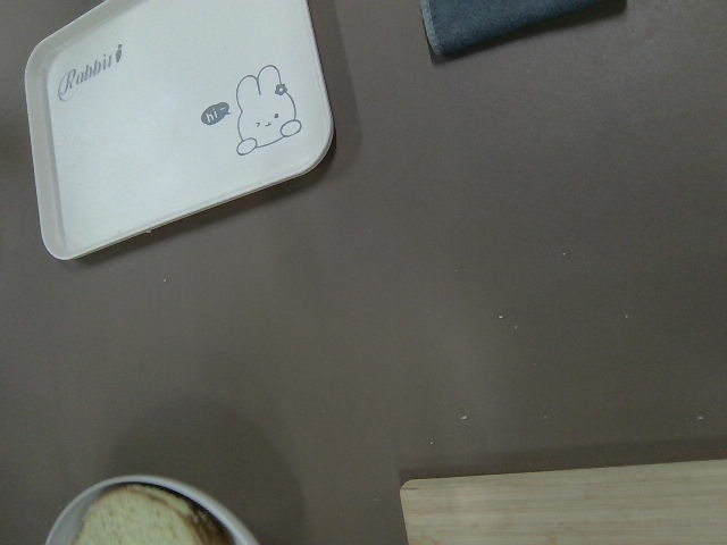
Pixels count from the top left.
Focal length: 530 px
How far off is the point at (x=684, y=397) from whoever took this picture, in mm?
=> 292
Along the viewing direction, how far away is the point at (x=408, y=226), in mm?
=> 362
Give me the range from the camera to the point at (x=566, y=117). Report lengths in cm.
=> 32.6
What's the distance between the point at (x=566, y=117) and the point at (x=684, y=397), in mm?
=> 178
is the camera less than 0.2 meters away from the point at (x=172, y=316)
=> No
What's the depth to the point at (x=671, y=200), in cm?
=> 30.1
